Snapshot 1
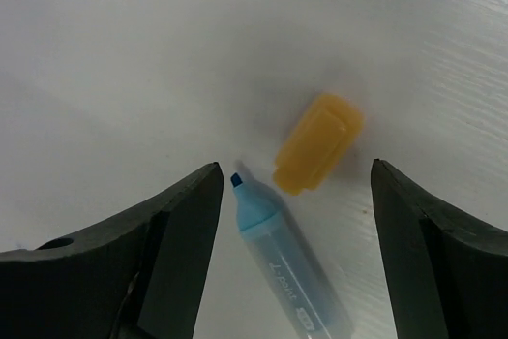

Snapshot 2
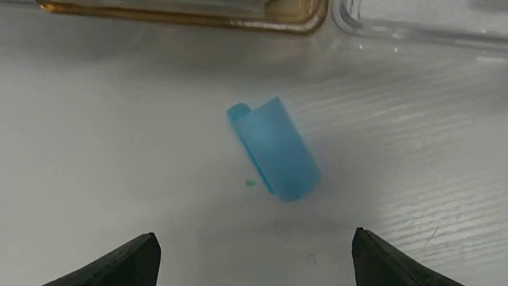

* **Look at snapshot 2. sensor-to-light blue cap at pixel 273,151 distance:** 6 in
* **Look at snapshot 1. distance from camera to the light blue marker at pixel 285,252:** 7 in
